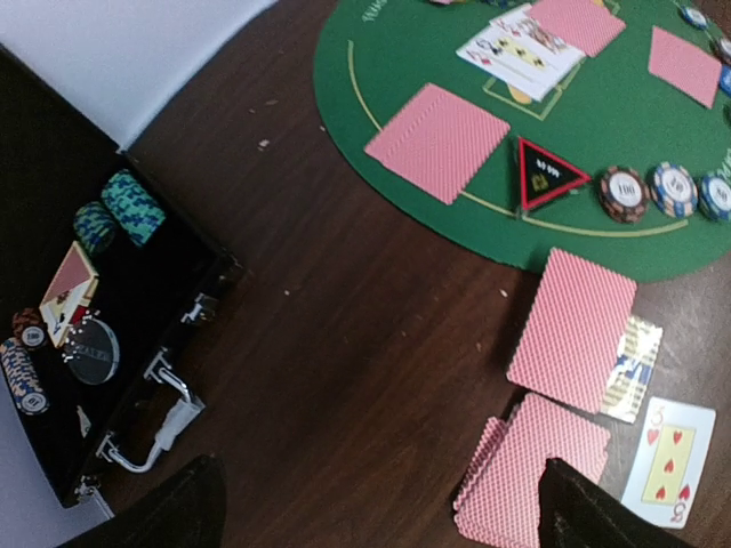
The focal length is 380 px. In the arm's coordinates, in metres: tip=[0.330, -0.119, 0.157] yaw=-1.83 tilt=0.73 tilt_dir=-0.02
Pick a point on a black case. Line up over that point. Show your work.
Black case: pixel (158, 288)
Where the gripper would land: (426, 430)
Offset right in the image ≈ -0.208 m
Offset up in the image ≈ 0.098 m
Image right, in the arm's axes = (cos(yaw), sin(yaw)) = (cos(-1.83), sin(-1.83)) = (-0.256, -0.967)
Image up, in the arm's axes = (-sin(yaw), cos(yaw)) = (0.967, -0.256)
Move = offset right × image right + offset up × image up = -0.208 × (-0.256, -0.967) + 0.098 × (0.967, -0.256) = (0.148, 0.176) m
Goal = tip + move = (0.330, -0.119) + (0.148, 0.176) = (0.478, 0.057) m
Length of the move = √(0.148² + 0.176²) = 0.230 m
Lined up before moving (within 0.02 m)? 0.230 ≥ 0.02, so no
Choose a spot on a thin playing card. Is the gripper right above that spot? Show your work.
Thin playing card: pixel (666, 473)
Where the gripper would land: (426, 430)
Offset right in the image ≈ 0.170 m
Offset up in the image ≈ -0.045 m
Image right, in the arm's axes = (cos(yaw), sin(yaw)) = (cos(-1.83), sin(-1.83)) = (-0.256, -0.967)
Image up, in the arm's axes = (-sin(yaw), cos(yaw)) = (0.967, -0.256)
Move = offset right × image right + offset up × image up = 0.170 × (-0.256, -0.967) + (-0.045) × (0.967, -0.256) = (-0.087, -0.153) m
Goal = tip + move = (0.330, -0.119) + (-0.087, -0.153) = (0.243, -0.272) m
Length of the move = √((-0.087)² + (-0.153)²) = 0.176 m
Lined up (within 0.02 m)? 0.176 ≥ 0.02, so no
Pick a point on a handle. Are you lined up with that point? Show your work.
Handle: pixel (189, 405)
Where the gripper would land: (426, 430)
Offset right in the image ≈ -0.171 m
Offset up in the image ≈ 0.008 m
Image right, in the arm's axes = (cos(yaw), sin(yaw)) = (cos(-1.83), sin(-1.83)) = (-0.256, -0.967)
Image up, in the arm's axes = (-sin(yaw), cos(yaw)) = (0.967, -0.256)
Move = offset right × image right + offset up × image up = -0.171 × (-0.256, -0.967) + 0.008 × (0.967, -0.256) = (0.052, 0.163) m
Goal = tip + move = (0.330, -0.119) + (0.052, 0.163) = (0.382, 0.044) m
Length of the move = √(0.052² + 0.163²) = 0.171 m
Lined up (within 0.02 m)? 0.171 ≥ 0.02, so no
